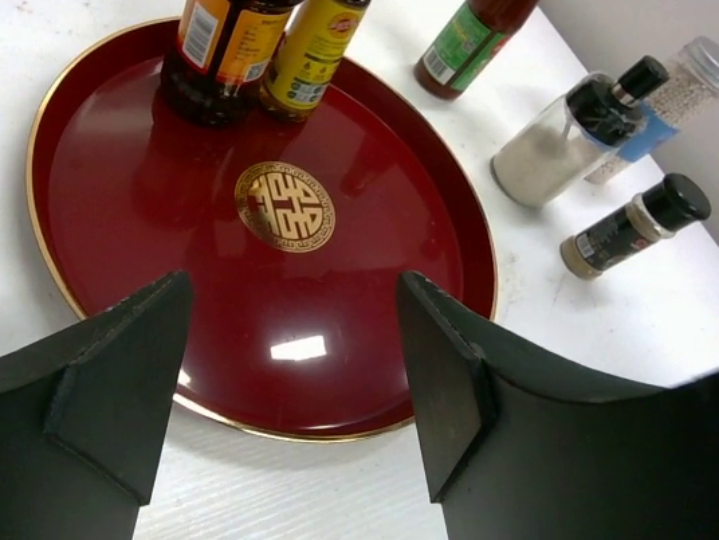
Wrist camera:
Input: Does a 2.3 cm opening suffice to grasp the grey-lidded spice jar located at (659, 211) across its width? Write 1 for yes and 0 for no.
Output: 0
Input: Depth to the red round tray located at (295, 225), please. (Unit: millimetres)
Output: 336 mm
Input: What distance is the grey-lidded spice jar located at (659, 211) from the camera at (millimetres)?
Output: 380 mm
